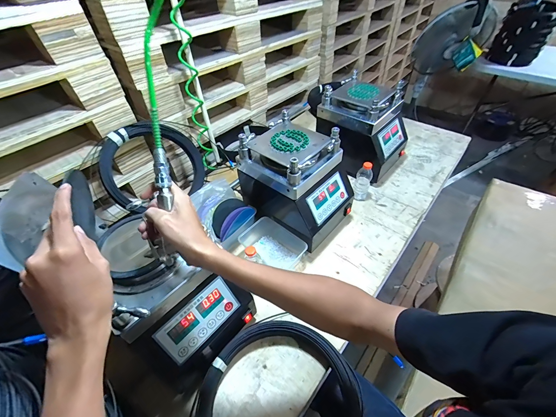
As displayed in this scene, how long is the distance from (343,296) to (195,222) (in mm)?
244

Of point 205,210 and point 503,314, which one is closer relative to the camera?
point 503,314

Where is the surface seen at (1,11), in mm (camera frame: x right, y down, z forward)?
(-596, -425, 557)

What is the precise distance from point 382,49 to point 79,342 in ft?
7.488

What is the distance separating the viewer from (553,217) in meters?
0.963

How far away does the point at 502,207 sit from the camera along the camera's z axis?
1.003m

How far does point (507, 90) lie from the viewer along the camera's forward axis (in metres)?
2.071

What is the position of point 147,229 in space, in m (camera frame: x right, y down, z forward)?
(-0.206, 0.033, 0.406)

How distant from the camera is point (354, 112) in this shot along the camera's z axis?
0.845 metres

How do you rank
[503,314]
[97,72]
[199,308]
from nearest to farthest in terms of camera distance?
1. [503,314]
2. [199,308]
3. [97,72]

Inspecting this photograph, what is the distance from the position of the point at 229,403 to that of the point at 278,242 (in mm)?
401

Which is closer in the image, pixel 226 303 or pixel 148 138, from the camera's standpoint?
pixel 226 303

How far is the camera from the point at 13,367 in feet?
1.001

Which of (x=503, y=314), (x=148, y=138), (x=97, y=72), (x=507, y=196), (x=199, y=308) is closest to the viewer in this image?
(x=503, y=314)

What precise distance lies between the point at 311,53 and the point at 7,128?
122.0 centimetres

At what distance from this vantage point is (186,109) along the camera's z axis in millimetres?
936

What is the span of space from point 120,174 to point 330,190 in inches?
27.91

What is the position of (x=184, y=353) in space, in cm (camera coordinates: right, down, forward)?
(-17.3, 26.8, 47.4)

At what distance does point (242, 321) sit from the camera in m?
0.573

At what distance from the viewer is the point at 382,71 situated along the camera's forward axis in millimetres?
2049

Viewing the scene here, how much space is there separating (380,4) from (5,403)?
2.294 metres

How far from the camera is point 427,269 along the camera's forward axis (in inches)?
57.83

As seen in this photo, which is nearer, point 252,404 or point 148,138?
point 252,404
